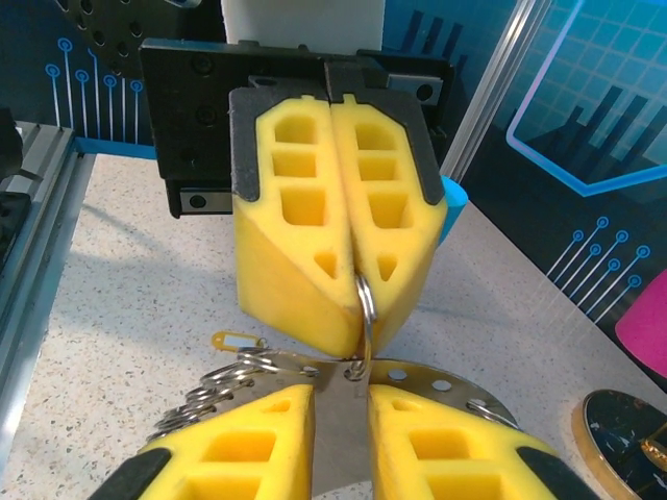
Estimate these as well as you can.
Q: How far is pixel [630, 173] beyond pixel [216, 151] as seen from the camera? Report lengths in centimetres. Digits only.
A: 45.7
